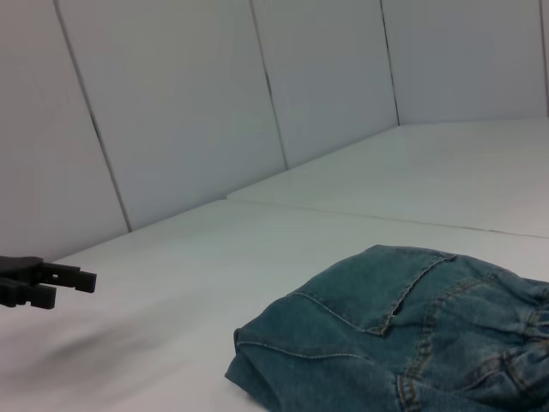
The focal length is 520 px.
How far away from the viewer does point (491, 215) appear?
0.66 m

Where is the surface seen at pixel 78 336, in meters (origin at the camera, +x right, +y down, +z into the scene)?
(-0.234, 0.150, 0.608)

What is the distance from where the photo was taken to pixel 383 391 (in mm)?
349

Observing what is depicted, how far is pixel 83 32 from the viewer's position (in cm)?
93.4

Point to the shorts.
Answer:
(402,343)

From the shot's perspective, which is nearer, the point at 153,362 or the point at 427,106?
the point at 153,362

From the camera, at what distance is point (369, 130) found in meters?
1.40

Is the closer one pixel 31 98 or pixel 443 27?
pixel 31 98

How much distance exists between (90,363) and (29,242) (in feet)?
1.62

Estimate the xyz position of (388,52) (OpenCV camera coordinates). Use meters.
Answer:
(0.286, -0.410, 1.387)

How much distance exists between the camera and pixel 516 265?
0.52m

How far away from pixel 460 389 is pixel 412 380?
30 millimetres

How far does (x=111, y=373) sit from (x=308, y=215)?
43.5 cm

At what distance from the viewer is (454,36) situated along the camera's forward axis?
1219 mm

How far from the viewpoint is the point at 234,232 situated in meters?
0.86

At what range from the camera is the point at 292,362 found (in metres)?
0.41

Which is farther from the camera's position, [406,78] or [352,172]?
[406,78]

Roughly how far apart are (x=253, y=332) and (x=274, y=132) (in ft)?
2.68
